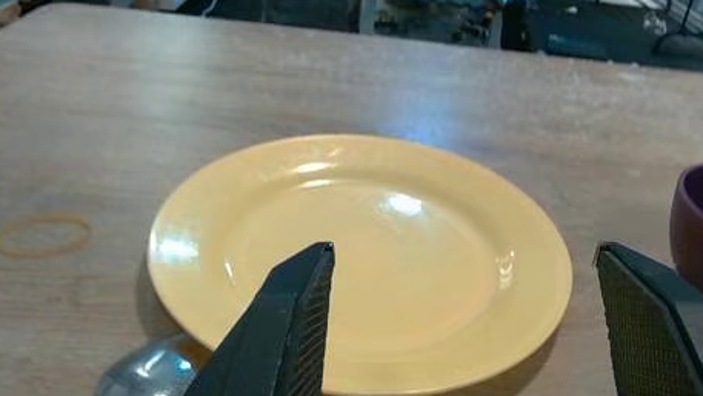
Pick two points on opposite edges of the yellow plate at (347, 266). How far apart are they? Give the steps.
Actual size ≈ 20.1 cm
Endpoints: (148, 266), (573, 266)
Size in pixels = 573 − 148 = 425 px
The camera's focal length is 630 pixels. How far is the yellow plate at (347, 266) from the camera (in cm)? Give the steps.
Distance = focal length × actual size ÷ size in pixels = 630 × 20.1 ÷ 425 = 29.8 cm
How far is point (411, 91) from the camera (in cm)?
53.3
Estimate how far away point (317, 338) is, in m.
0.091
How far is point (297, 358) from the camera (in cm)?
7.8
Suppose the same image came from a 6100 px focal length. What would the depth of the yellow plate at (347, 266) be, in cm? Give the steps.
Distance = focal length × actual size ÷ size in pixels = 6100 × 20.1 ÷ 425 = 288.5 cm
